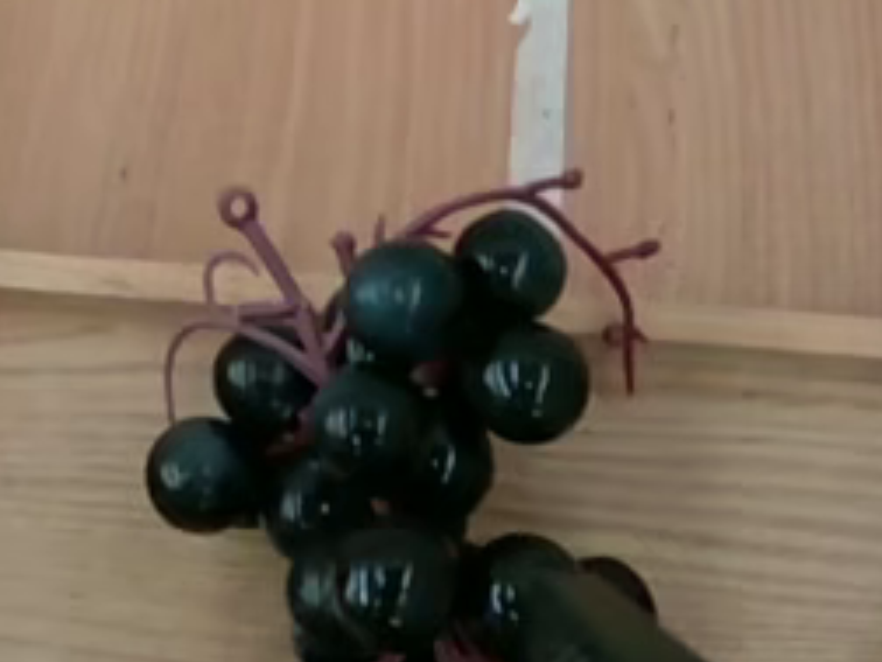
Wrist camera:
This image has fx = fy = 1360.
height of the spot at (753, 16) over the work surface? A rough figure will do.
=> Its height is 0 inches.
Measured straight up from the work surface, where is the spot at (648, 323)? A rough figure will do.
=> It's 1 inch up.
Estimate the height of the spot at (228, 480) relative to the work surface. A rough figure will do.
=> It's 2 inches up.
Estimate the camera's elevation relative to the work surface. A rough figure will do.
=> The camera is at 11 inches.
